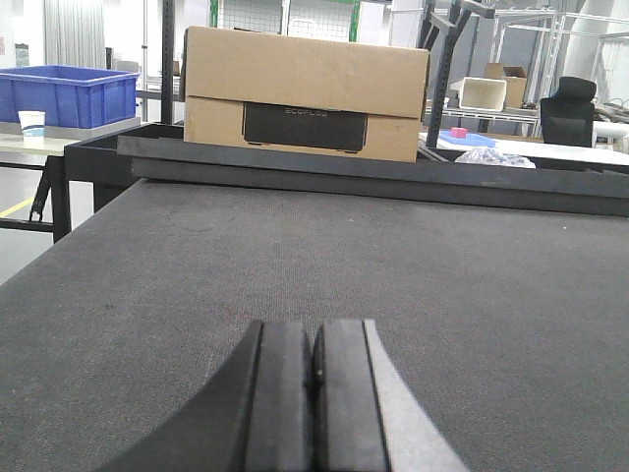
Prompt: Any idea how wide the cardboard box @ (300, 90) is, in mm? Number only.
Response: 206

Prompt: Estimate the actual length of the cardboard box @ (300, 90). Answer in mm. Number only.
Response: 459

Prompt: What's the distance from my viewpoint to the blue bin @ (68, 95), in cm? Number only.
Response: 141.1

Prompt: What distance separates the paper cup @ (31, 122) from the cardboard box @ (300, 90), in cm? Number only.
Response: 84.8

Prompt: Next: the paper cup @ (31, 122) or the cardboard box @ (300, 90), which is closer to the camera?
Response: cardboard box

